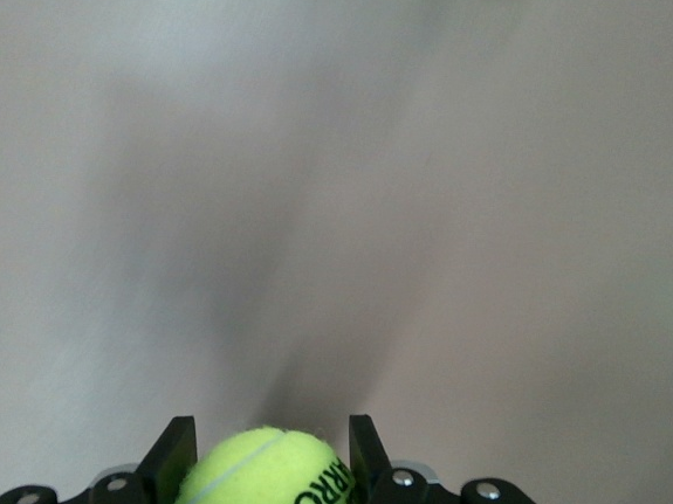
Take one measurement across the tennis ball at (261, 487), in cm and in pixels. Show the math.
Physical size ≈ 4.8 cm
Endpoints: (180, 487), (354, 487)
Apparent size = 354 - 180 = 174 px
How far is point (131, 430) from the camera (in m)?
0.351
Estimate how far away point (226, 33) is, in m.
0.251
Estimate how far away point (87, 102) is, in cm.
25.3
